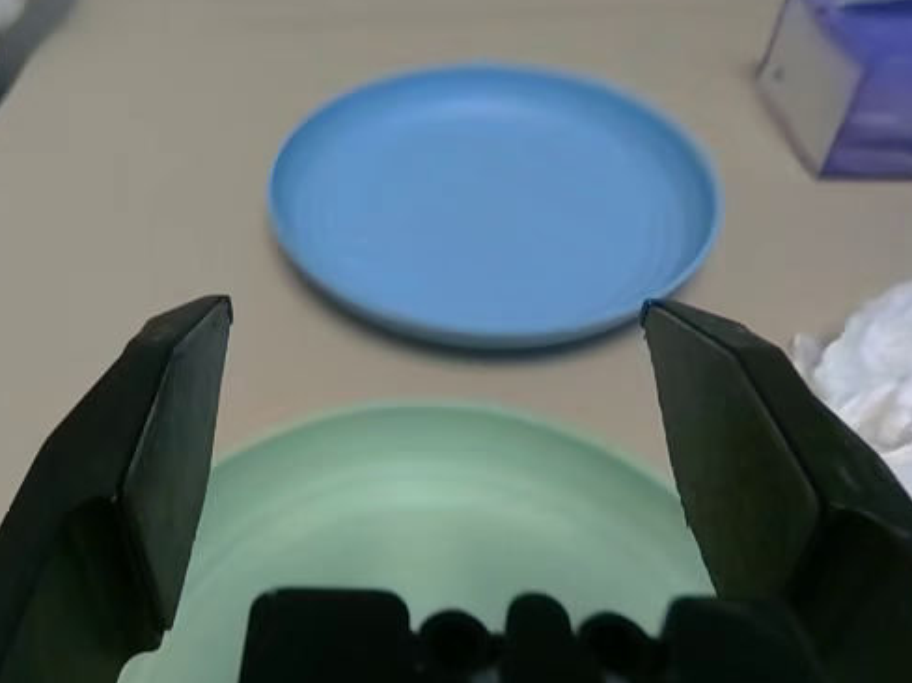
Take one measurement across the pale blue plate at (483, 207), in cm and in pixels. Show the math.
True span ≈ 18.7 cm
Opposite edges: (271, 207), (720, 207)
Span in pixels = 720 - 271 = 449 px
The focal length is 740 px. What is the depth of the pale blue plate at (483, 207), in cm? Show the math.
Distance from the camera = focal length · true span / span in pixels = 740 · 18.7 / 449 = 30.8 cm
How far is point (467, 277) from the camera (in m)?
0.302
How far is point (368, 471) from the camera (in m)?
0.242
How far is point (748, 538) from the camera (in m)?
0.085
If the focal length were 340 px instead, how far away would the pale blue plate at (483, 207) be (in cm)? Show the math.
Distance from the camera = focal length · true span / span in pixels = 340 · 18.7 / 449 = 14.2 cm
